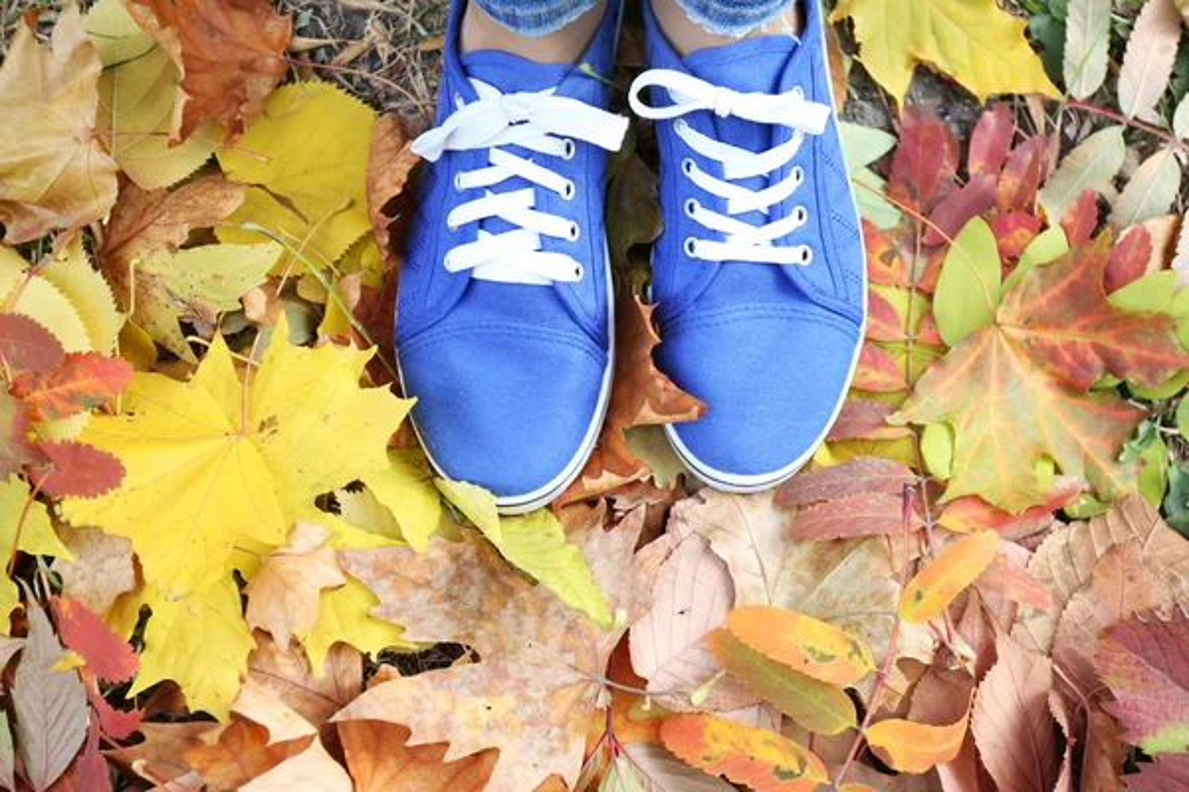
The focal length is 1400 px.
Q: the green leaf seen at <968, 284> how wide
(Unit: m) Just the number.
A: 0.029
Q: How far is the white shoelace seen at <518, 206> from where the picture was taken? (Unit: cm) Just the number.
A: 65.2
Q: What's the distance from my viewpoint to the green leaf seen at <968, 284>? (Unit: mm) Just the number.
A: 674
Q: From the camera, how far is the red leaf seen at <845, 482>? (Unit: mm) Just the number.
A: 661
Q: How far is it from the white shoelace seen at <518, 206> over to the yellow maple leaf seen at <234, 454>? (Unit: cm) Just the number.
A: 17.2
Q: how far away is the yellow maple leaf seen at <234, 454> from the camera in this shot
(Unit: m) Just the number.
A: 0.604
